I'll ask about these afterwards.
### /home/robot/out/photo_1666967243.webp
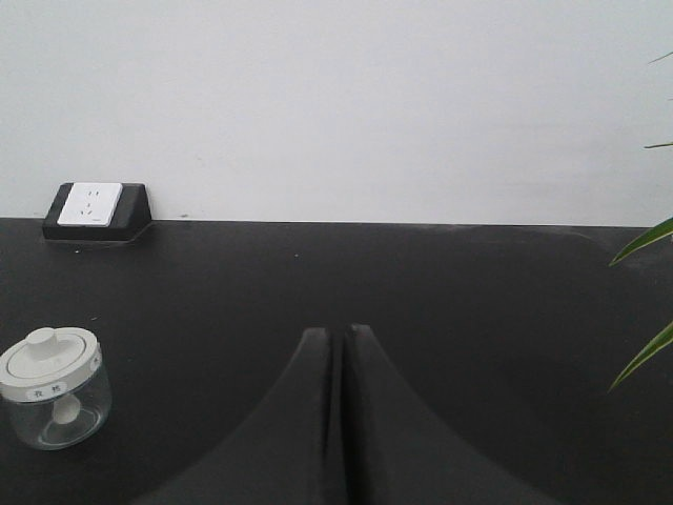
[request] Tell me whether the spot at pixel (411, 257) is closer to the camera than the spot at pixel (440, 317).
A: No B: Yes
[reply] A
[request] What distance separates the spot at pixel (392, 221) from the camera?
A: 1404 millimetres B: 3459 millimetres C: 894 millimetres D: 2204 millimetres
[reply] C
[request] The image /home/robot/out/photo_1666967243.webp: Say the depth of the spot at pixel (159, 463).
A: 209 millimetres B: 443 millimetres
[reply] B
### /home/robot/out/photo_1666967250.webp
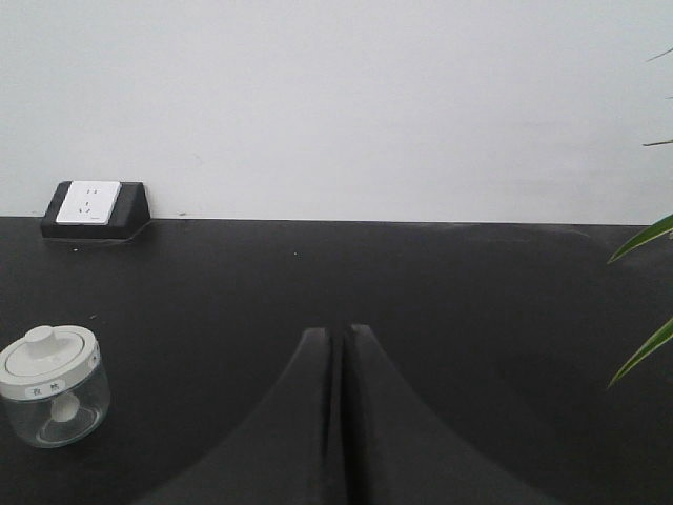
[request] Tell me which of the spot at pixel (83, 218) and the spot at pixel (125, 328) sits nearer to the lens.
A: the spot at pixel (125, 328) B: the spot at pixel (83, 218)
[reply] A
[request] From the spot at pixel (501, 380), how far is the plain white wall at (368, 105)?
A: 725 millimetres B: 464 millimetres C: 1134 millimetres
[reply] B
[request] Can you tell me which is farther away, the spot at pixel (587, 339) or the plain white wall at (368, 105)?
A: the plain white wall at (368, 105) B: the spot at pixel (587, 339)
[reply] A
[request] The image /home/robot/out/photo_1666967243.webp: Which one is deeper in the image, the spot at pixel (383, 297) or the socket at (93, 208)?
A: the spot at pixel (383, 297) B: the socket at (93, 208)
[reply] B
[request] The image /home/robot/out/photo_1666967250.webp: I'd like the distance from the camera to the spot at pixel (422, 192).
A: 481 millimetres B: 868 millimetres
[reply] B
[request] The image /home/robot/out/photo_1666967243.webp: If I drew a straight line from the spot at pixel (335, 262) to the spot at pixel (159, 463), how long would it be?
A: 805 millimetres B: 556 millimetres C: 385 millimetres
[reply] C
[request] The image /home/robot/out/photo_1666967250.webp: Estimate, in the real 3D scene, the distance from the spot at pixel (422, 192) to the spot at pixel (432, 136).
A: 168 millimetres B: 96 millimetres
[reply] B
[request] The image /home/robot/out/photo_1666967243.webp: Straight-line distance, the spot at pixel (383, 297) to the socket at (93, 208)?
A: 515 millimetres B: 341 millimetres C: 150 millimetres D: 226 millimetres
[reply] A
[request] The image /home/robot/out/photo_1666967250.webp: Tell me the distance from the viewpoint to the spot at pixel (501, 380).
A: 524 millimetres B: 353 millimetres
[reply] A
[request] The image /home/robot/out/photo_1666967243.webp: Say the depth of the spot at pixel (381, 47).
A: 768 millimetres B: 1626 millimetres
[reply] A
